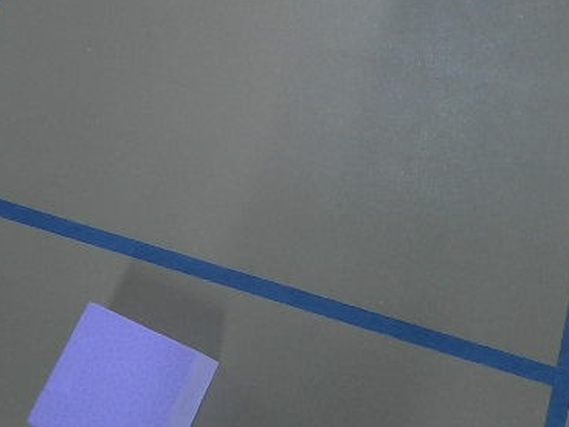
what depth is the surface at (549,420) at ~38.1 cm
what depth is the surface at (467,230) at ~40.9 cm
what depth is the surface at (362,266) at ~40.8 cm
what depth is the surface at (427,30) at ~44.1 cm
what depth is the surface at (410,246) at ~40.9 cm
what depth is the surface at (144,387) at ~34.0 cm
